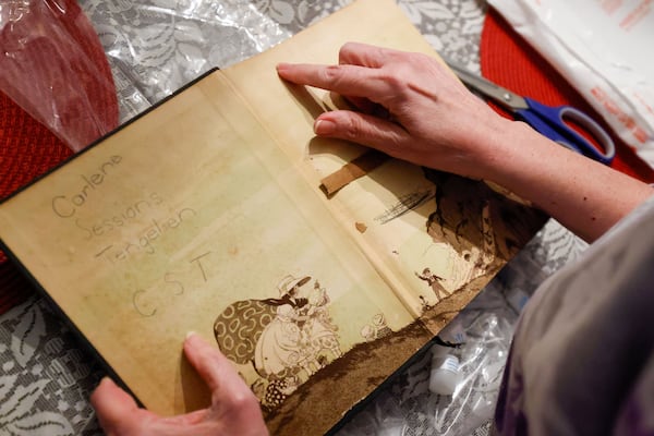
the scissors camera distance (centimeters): 61.2
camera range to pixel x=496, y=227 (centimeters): 53.9
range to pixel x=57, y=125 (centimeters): 51.7
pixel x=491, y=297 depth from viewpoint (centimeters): 57.6
